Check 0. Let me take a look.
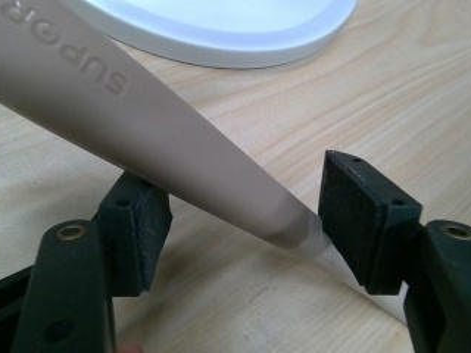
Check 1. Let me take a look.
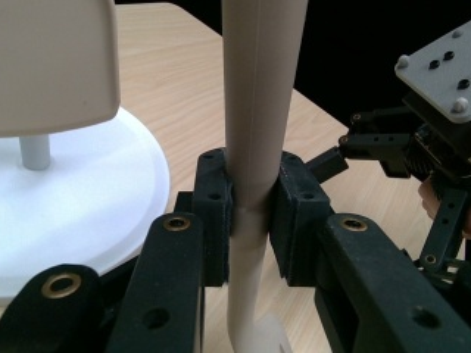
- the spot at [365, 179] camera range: 43.4 centimetres
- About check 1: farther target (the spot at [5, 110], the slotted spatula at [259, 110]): the spot at [5, 110]
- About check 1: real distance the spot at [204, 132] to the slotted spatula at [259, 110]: 29.5 centimetres
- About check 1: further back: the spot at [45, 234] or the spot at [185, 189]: the spot at [185, 189]
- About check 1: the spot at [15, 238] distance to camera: 19.8 centimetres
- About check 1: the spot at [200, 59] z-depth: 47.8 centimetres
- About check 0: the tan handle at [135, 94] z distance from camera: 5.6 centimetres
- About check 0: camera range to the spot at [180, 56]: 14.2 centimetres
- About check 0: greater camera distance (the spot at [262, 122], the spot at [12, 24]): the spot at [262, 122]
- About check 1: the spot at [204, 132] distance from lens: 36.4 centimetres
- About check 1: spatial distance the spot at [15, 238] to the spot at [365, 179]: 39.5 centimetres
